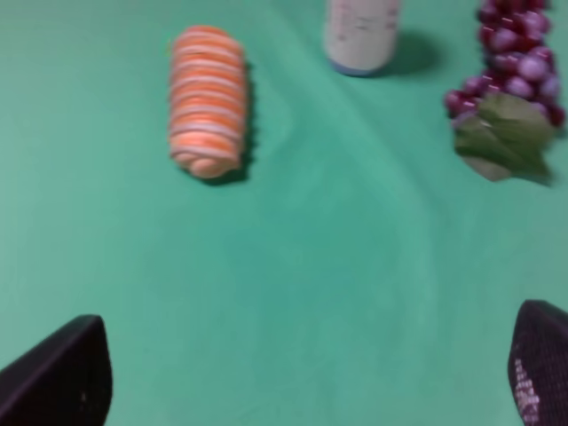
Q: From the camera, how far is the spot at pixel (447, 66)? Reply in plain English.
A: Estimated at 47.1cm.
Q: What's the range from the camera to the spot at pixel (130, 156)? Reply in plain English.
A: Around 41.2cm.
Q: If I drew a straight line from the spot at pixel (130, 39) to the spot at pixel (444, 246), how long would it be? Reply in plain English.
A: Close to 32.1cm.
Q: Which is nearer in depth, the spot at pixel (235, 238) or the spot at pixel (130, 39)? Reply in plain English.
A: Closer: the spot at pixel (235, 238)
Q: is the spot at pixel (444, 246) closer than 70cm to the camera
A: yes
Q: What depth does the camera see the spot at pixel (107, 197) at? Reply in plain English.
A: It's roughly 39.2cm from the lens.
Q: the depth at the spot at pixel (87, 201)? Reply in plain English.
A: The depth is 38.9cm.
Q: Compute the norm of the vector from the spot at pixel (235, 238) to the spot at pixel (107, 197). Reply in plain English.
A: My estimate is 9.9cm.
